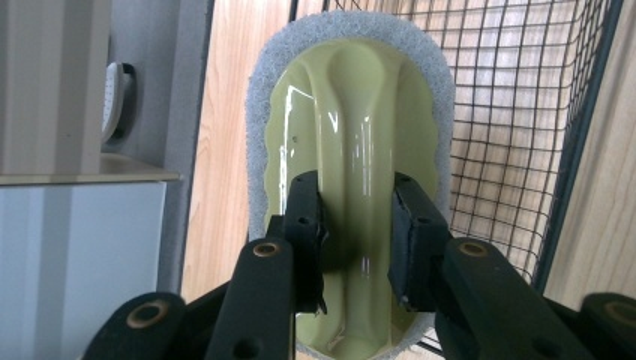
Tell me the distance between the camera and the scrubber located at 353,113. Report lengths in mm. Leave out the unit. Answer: 88
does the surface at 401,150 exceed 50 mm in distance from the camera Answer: Yes
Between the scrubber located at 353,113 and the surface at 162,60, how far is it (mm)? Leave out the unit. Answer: 1651
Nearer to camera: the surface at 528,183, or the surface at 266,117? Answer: surface at 266,117
